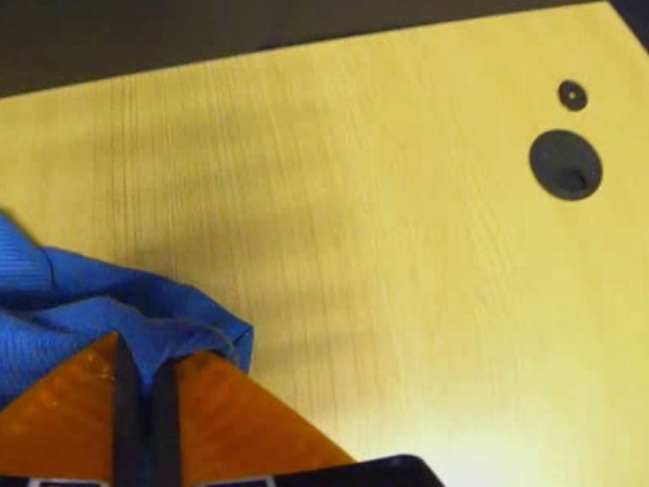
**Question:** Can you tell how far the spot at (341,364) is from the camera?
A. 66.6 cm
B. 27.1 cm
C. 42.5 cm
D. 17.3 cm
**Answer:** B

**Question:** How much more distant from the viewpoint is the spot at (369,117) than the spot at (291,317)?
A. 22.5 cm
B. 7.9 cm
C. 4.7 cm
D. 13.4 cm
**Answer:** C

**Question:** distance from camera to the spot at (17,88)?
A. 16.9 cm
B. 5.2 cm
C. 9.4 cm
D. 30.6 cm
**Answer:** D

